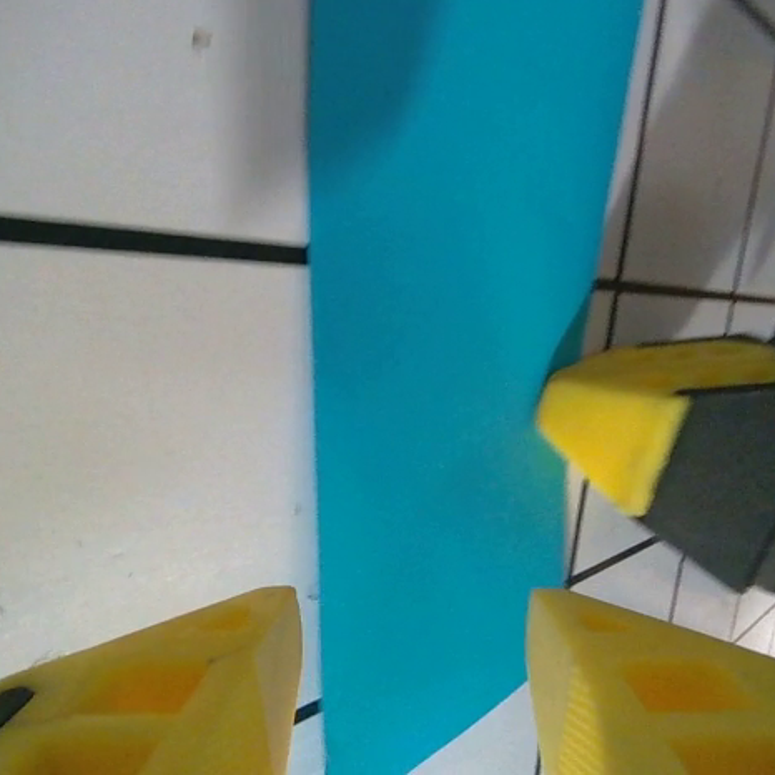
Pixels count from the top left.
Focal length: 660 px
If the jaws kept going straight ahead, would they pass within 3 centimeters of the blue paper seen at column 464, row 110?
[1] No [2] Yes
[1]
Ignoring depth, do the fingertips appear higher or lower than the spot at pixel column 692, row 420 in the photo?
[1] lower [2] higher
[1]
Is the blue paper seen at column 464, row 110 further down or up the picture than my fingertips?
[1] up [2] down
[1]
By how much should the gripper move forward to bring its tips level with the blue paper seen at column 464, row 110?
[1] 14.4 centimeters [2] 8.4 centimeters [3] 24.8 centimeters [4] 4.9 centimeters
[2]
